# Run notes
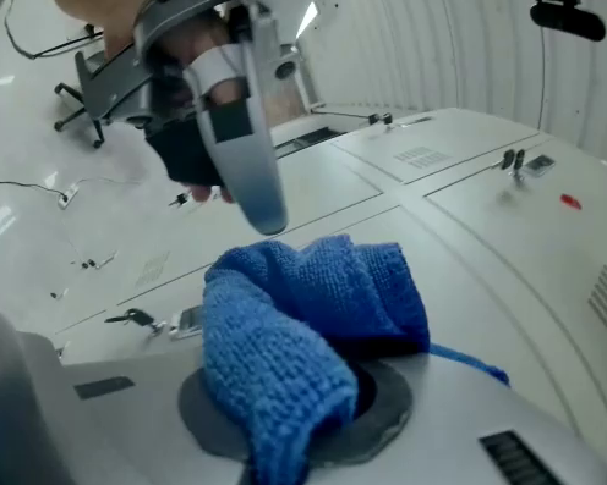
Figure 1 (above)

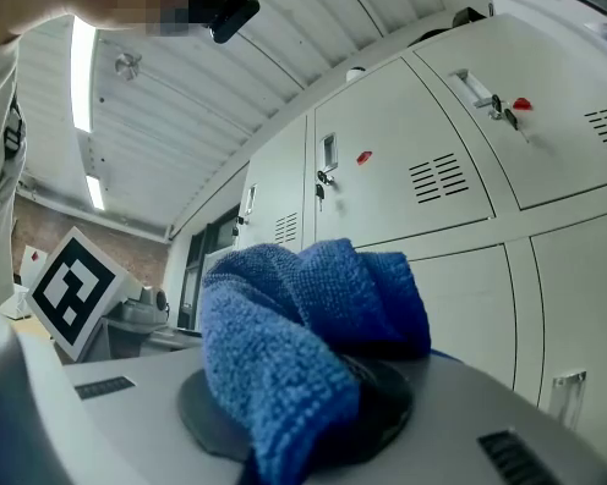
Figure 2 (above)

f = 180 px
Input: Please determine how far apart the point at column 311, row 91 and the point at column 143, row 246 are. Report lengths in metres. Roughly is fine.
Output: 4.08m
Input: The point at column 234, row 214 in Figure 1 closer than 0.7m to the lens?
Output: Yes
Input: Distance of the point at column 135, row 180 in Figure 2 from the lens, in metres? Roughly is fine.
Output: 2.15m
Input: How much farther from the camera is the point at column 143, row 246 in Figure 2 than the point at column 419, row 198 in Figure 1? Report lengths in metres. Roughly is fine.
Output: 2.94m
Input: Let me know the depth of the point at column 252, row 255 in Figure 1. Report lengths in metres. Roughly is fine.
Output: 0.09m
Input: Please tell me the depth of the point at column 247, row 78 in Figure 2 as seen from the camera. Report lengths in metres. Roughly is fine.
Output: 1.16m
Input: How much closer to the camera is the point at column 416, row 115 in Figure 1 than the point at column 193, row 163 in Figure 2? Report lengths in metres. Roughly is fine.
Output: 1.67m
